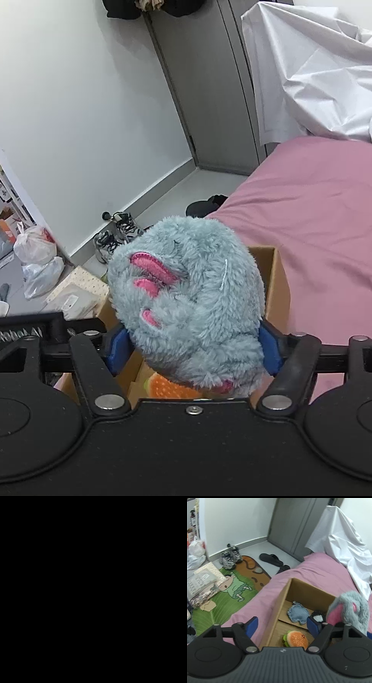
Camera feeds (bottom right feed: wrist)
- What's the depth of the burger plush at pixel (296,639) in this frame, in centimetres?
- 21 centimetres.
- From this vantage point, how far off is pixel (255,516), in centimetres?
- 101 centimetres.
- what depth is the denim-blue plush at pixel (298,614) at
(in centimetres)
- 27 centimetres.
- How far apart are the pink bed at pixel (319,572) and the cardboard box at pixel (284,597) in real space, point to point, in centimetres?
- 31 centimetres.
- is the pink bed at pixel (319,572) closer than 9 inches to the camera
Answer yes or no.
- No.
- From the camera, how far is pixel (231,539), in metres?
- 0.99 metres.
